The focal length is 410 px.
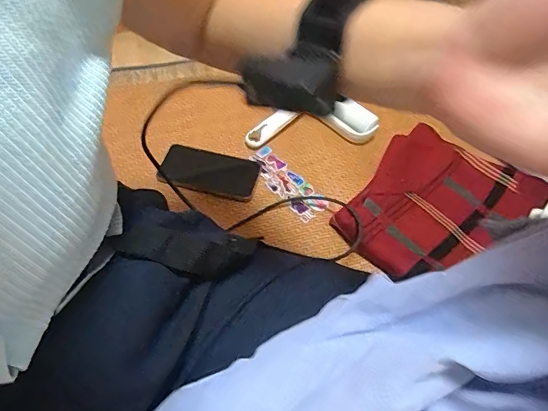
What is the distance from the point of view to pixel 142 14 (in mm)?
309

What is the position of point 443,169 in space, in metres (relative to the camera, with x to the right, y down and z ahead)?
(0.265, -0.057, 0.671)

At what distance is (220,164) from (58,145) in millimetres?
480

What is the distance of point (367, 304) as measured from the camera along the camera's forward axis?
29.5 cm

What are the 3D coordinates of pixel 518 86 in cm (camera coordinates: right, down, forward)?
(11.3, -5.6, 20.1)

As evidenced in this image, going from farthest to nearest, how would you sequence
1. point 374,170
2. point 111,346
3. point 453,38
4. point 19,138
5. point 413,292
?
point 374,170 > point 111,346 > point 413,292 > point 453,38 > point 19,138

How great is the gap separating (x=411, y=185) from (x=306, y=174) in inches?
6.38

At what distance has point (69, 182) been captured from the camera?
201 mm

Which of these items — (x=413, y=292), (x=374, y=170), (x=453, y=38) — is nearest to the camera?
(x=453, y=38)

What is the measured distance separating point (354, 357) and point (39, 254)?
203 millimetres

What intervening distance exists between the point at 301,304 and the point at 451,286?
5.76 inches

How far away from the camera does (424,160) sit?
2.210ft

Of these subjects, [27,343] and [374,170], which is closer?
[27,343]

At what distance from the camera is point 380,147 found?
0.715 meters

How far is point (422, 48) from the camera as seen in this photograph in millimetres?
216

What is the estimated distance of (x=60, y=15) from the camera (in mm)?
187

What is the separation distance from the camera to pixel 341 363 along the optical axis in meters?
0.282

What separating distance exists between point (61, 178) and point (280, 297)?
237 millimetres

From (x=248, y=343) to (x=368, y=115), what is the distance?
18.65 inches

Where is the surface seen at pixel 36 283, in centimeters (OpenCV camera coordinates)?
(-12.3, 4.1, 20.1)

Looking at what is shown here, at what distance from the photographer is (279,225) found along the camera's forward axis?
2.055ft

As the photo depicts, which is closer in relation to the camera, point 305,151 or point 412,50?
point 412,50
